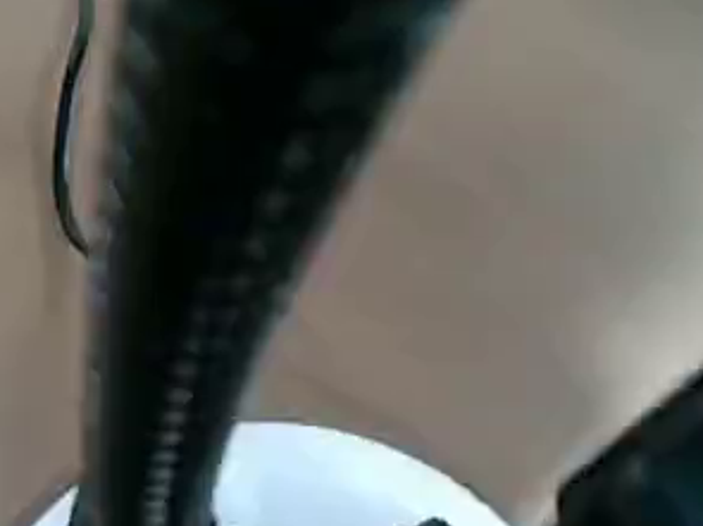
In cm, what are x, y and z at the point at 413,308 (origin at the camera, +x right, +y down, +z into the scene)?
(1.9, 1.5, 29.3)

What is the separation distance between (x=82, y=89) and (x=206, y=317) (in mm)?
300

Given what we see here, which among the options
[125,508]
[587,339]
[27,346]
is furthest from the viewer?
[587,339]

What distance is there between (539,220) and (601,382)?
0.069 m

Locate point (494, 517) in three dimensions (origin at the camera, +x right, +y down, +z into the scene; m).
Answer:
(0.036, 0.065, 0.236)

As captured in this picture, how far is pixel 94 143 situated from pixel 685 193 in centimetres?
21.5

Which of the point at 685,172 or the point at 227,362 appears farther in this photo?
the point at 685,172

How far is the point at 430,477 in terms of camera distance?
9.42 inches

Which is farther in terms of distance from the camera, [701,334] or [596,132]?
[596,132]

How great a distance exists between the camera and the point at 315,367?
0.268 m

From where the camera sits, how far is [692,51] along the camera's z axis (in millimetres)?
436

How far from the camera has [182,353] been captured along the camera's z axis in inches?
2.04

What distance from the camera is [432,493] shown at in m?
0.236

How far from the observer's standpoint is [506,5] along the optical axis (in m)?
0.430

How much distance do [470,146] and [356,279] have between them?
86 millimetres

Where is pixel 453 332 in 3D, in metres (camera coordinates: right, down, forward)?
(0.031, 0.022, 0.291)

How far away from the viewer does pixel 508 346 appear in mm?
292

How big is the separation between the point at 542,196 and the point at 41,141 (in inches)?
6.90

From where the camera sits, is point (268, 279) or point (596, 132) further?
point (596, 132)

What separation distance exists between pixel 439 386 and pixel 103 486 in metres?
0.212

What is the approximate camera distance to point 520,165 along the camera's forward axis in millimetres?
354

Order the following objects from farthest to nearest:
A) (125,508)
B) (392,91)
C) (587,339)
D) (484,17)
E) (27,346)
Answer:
(484,17)
(587,339)
(27,346)
(125,508)
(392,91)

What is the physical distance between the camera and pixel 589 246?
33.2 cm
